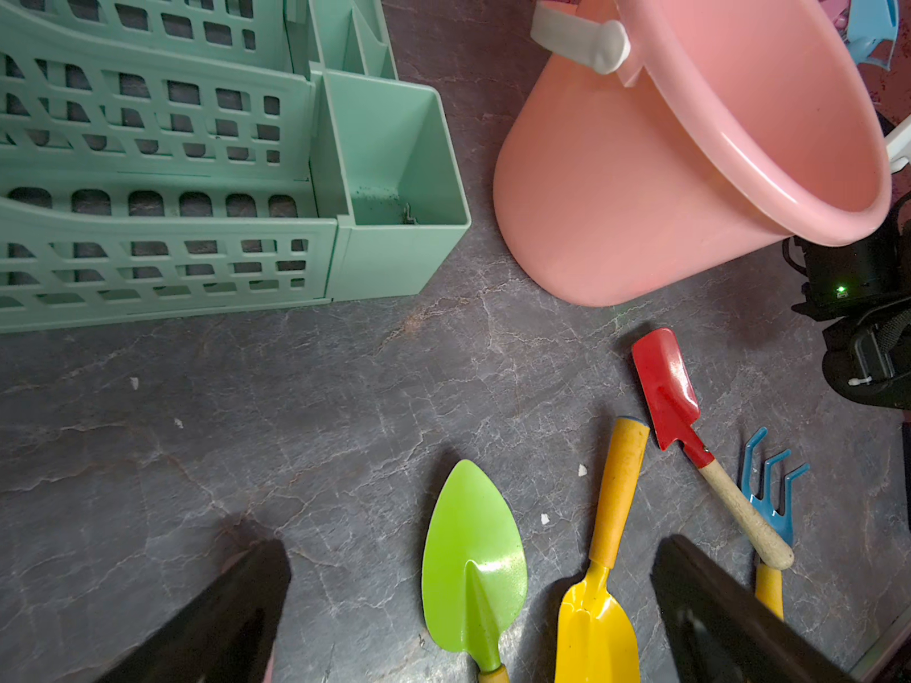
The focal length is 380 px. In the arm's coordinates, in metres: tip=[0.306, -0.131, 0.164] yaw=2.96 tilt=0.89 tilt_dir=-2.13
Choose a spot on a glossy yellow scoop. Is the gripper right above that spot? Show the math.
Glossy yellow scoop: pixel (598, 646)
Going straight down, the gripper lands at: (361, 514)
Error right in the picture ≈ 0.165 m
Error up in the picture ≈ -0.083 m
Picture right, in the arm's axes = (cos(yaw), sin(yaw)) = (cos(2.96), sin(2.96)) = (-0.984, 0.181)
Picture up, in the arm's axes = (-sin(yaw), cos(yaw)) = (-0.181, -0.984)
Move = error right × picture right + error up × picture up = 0.165 × (-0.984, 0.181) + (-0.083) × (-0.181, -0.984) = (-0.147, 0.112) m
Goal = tip + move = (0.306, -0.131) + (-0.147, 0.112) = (0.159, -0.019) m
Length of the move = √((-0.147)² + 0.112²) = 0.185 m
Lined up (within 0.02 m)? 0.185 ≥ 0.02, so no
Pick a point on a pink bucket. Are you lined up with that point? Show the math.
Pink bucket: pixel (652, 179)
Going straight down, the gripper lands at: (361, 514)
Error right in the picture ≈ 0.105 m
Error up in the picture ≈ 0.152 m
Picture right, in the arm's axes = (cos(yaw), sin(yaw)) = (cos(2.96), sin(2.96)) = (-0.984, 0.181)
Picture up, in the arm's axes = (-sin(yaw), cos(yaw)) = (-0.181, -0.984)
Move = error right × picture right + error up × picture up = 0.105 × (-0.984, 0.181) + 0.152 × (-0.181, -0.984) = (-0.131, -0.131) m
Goal = tip + move = (0.306, -0.131) + (-0.131, -0.131) = (0.175, -0.262) m
Length of the move = √((-0.131)² + (-0.131)²) = 0.185 m
Lined up (within 0.02 m)? 0.185 ≥ 0.02, so no
